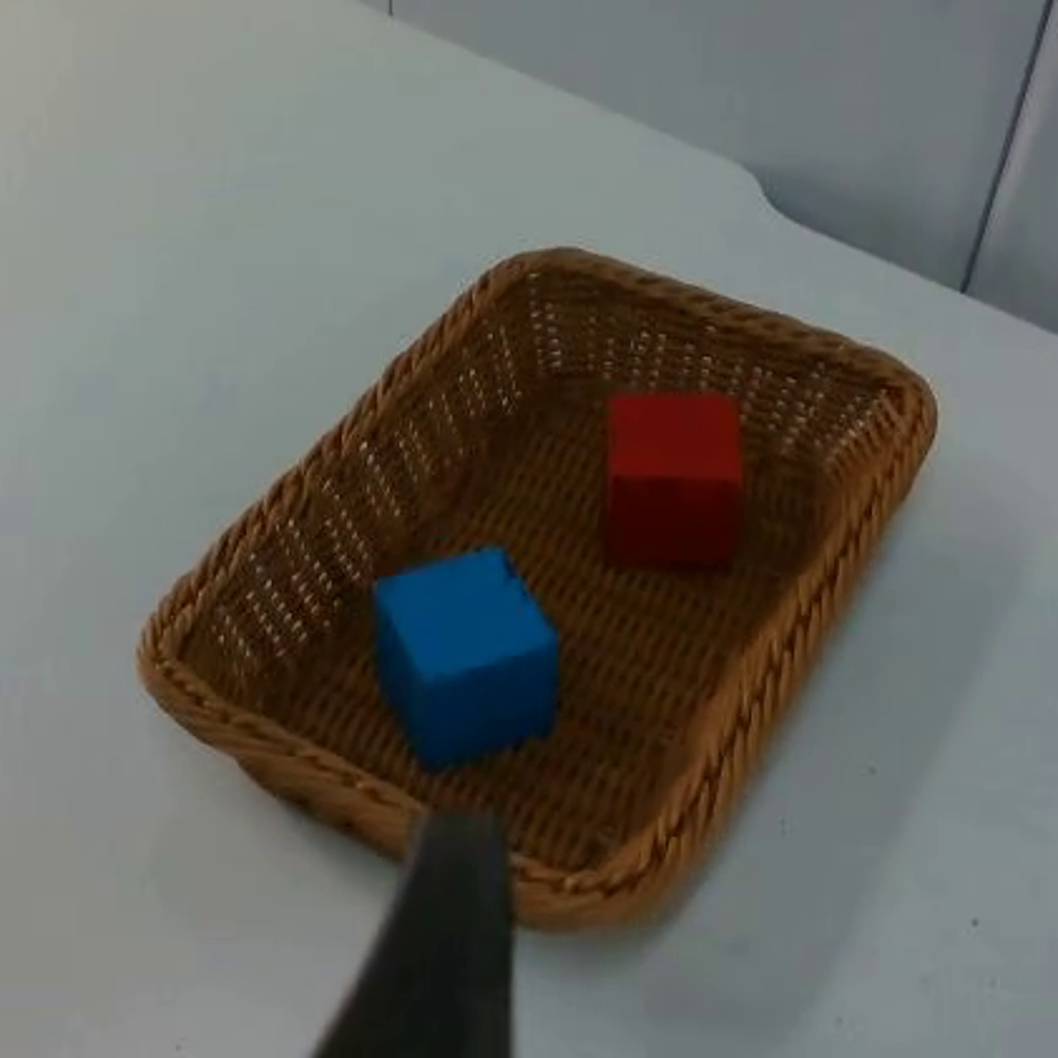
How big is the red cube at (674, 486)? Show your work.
Actual size ~ 6.6 cm
Edges: (674, 395), (674, 564)
Apparent size = 564 - 395 = 169 px
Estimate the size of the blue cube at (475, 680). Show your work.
Actual size ~ 6.8 cm
Edges: (436, 564), (498, 747)
Apparent size = sqrt((498 - 436)**2 + (747 - 564)**2) = 193 px
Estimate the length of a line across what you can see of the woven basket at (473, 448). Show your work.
Actual size ~ 19.8 cm
Edges: (325, 435), (795, 691)
Apparent size = sqrt((795 - 325)**2 + (691 - 435)**2) = 535 px
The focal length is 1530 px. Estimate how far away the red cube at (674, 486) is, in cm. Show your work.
Depth = focal length * actual size / apparent size = 1530 * 6.6 / 169 = 59.8 cm
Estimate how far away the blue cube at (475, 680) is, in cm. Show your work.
Depth = focal length * actual size / apparent size = 1530 * 6.8 / 193 = 53.9 cm
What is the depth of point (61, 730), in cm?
56.7
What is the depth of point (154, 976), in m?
0.496
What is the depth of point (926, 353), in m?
0.719
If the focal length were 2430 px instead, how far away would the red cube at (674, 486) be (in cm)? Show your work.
Depth = focal length * actual size / apparent size = 2430 * 6.6 / 169 = 94.9 cm
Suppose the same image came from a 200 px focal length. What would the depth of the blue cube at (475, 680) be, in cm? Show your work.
Depth = focal length * actual size / apparent size = 200 * 6.8 / 193 = 7.0 cm
